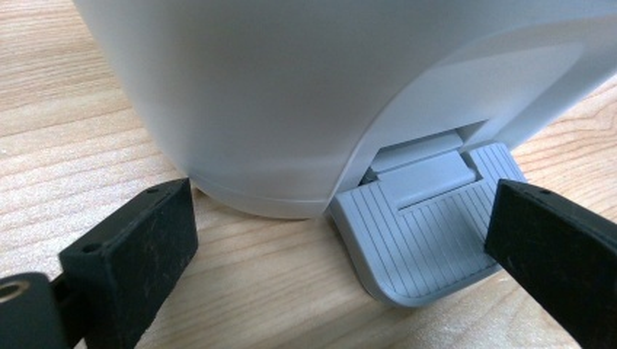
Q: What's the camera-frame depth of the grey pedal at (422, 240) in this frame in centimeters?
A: 9.8
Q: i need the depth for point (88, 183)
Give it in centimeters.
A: 10.6
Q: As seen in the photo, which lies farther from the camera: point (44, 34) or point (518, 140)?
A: point (44, 34)
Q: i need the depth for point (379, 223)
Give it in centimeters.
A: 9.8
